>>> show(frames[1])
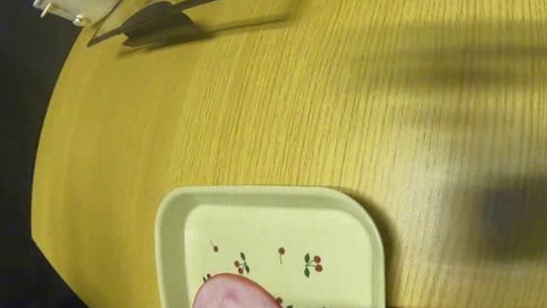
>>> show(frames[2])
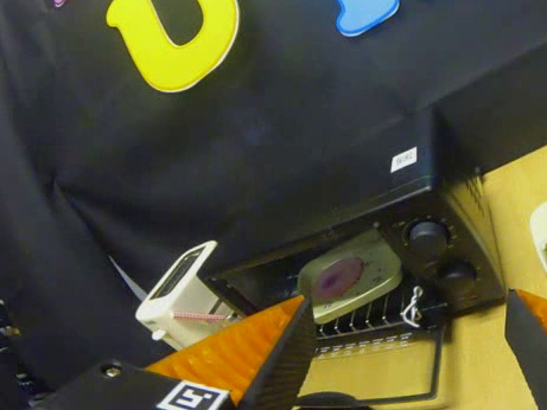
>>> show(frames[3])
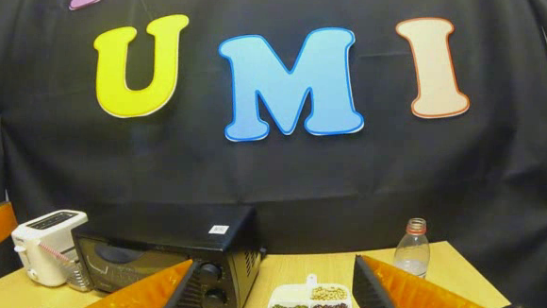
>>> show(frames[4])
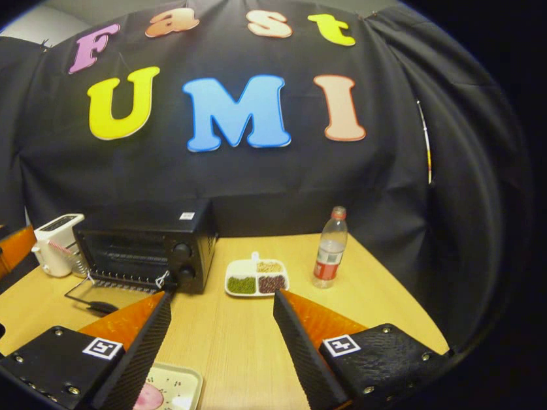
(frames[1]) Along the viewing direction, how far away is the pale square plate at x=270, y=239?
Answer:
17.0 cm
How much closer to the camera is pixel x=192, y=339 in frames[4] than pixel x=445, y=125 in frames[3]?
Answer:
33.1 cm
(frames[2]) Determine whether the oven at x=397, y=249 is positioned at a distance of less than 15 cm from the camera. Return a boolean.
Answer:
False
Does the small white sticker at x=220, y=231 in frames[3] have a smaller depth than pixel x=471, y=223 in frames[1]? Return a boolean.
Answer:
False
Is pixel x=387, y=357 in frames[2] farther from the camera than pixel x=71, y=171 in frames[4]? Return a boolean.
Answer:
False
